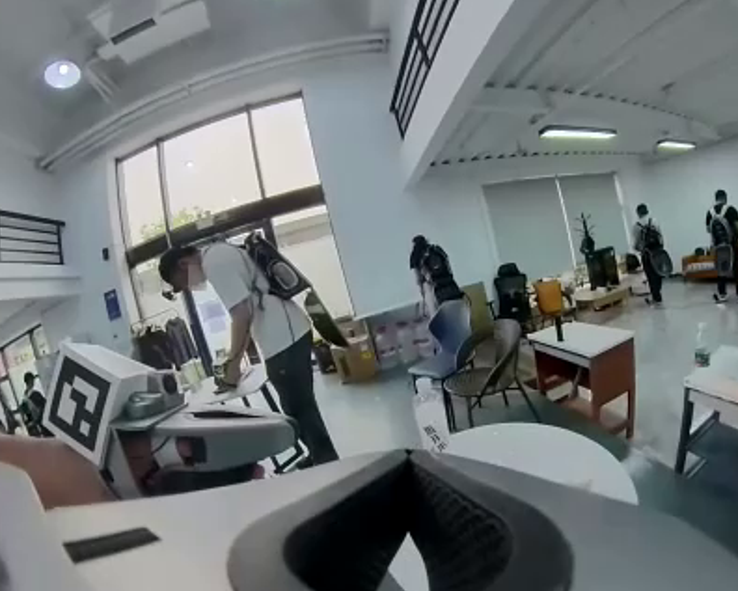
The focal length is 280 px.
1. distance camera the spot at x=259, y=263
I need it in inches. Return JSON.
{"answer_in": 65.2}
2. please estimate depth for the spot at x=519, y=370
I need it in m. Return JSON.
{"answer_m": 2.553}
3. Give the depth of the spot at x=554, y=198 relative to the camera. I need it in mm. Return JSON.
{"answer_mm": 4369}
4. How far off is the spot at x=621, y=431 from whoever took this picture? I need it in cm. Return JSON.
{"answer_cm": 126.7}
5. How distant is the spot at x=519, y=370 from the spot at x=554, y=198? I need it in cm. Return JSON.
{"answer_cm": 366.2}
